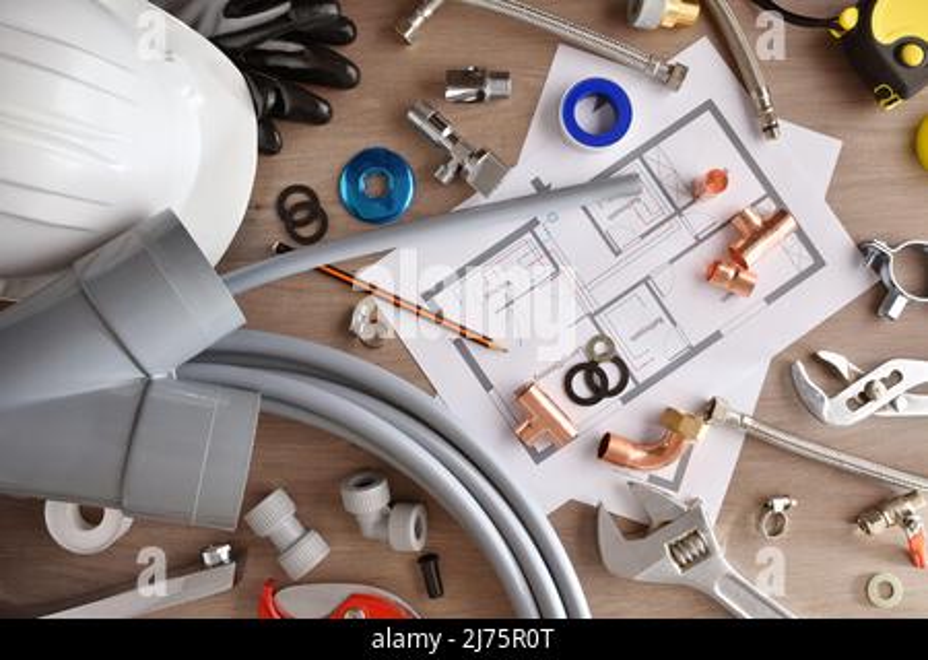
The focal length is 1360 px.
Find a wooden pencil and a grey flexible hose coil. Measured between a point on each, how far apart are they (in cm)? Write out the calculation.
Wooden pencil: pixel (401, 302), depth ≈ 95.3 cm
Grey flexible hose coil: pixel (407, 450), depth ≈ 88.6 cm
Difference across the image ≈ 9.8 cm
Depth difference = 95.3 - 88.6 = 6.7 cm
Straight-line distance = √(difference across the image² + depth difference²) = √(9.8² + 6.7²) = 11.9 cm
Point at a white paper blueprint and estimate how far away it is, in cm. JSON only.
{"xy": [632, 281], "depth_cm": 95.8}
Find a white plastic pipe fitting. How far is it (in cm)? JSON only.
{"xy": [287, 535], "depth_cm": 93.2}
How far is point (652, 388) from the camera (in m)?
0.956
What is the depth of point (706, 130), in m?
0.961
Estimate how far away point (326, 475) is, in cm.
95.2
